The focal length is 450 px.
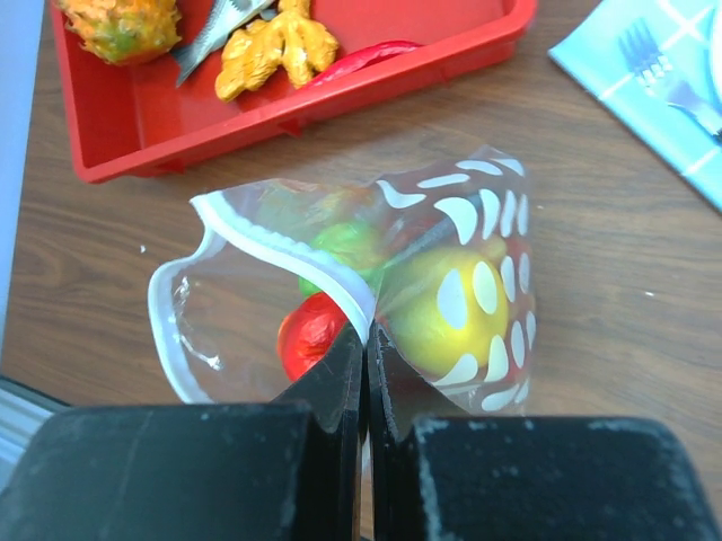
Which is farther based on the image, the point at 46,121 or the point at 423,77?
the point at 46,121

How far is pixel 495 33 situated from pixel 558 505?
13.05 inches

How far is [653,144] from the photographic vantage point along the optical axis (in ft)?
1.08

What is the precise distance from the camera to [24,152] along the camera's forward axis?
0.58 meters

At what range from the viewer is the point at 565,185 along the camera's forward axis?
1.171 feet

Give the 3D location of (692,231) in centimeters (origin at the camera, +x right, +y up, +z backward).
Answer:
(24.1, 3.4, -32.8)

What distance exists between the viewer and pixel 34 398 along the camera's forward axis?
58.2cm

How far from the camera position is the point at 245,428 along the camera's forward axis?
0.03 m

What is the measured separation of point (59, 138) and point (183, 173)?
0.21m

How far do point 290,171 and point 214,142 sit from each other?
0.08 meters

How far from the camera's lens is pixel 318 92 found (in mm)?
345

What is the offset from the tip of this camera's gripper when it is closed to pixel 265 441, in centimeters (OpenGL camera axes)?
(-0.6, 0.6, 11.7)

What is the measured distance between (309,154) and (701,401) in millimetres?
389

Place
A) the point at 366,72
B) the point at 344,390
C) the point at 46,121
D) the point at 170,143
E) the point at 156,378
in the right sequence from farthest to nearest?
the point at 46,121, the point at 156,378, the point at 170,143, the point at 366,72, the point at 344,390

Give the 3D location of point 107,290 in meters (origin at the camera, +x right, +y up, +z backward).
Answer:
(-0.317, -0.015, -0.532)

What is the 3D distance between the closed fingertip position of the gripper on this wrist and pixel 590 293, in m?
0.27

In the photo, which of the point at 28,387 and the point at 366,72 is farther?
the point at 28,387

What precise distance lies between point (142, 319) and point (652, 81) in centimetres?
54.8

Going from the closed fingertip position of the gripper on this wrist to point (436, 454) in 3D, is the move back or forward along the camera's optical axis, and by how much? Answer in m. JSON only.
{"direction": "back", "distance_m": 0.118}

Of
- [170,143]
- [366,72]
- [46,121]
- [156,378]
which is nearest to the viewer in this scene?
[366,72]

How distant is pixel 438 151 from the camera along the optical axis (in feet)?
1.28

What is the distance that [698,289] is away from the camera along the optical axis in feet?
1.07

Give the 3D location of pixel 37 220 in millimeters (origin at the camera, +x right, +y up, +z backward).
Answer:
(-434, 75, -573)

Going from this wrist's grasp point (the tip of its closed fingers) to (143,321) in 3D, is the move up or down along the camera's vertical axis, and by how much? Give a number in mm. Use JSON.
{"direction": "down", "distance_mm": 34}

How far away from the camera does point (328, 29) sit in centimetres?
41.9

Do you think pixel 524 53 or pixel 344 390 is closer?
pixel 344 390

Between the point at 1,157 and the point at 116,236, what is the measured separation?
0.735 ft
